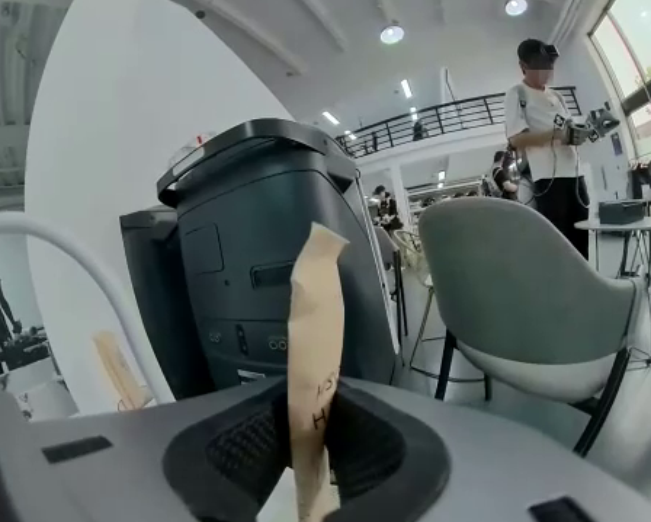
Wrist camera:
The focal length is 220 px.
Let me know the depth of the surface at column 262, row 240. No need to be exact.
0.5 meters
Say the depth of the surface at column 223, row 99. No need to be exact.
1.6 meters
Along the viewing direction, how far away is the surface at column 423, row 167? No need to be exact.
5.0 meters
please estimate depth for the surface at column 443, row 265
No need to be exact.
0.4 meters
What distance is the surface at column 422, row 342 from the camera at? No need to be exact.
1.4 meters
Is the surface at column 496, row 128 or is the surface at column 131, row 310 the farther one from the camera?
The surface at column 496, row 128
